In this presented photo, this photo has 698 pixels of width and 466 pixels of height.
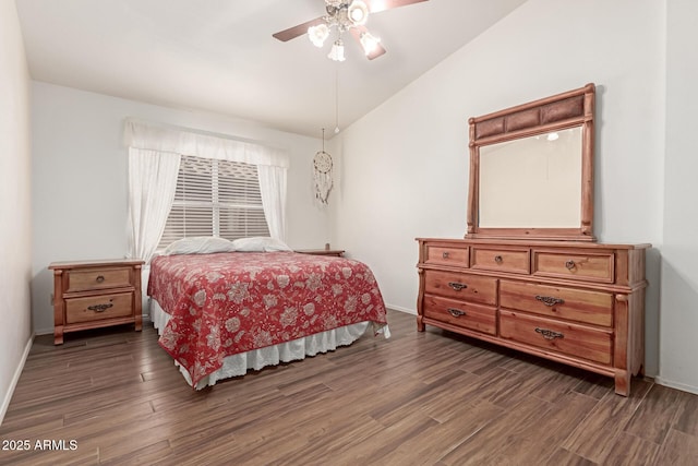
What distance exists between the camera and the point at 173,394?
6.64 feet

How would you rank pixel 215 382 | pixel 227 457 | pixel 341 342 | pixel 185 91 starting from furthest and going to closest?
pixel 185 91 > pixel 341 342 > pixel 215 382 > pixel 227 457

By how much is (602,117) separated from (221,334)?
125 inches

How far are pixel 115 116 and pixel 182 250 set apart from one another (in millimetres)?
1666

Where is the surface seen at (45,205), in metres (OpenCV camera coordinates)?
(-3.03, -0.27, 3.27)

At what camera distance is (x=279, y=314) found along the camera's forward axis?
8.12ft

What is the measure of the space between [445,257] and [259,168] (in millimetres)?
2941

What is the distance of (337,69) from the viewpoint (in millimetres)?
3531

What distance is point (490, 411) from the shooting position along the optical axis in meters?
1.84

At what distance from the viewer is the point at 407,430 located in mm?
1669

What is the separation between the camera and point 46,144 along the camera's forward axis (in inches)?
129

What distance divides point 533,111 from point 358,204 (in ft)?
8.45

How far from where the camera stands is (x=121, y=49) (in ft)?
9.40

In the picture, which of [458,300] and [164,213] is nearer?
[458,300]

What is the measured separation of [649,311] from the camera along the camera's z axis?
227 cm

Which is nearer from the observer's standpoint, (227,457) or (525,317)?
(227,457)

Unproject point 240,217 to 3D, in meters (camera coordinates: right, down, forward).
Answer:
(-1.52, -0.21, 4.58)

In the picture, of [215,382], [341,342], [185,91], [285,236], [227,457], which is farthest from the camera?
[285,236]

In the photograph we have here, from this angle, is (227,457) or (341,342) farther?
(341,342)

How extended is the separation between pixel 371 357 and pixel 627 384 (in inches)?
64.9

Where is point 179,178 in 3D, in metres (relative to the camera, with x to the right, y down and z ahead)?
(-2.11, -0.68, 4.08)

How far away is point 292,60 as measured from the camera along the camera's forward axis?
3.29 meters

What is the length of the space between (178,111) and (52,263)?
2.13 metres
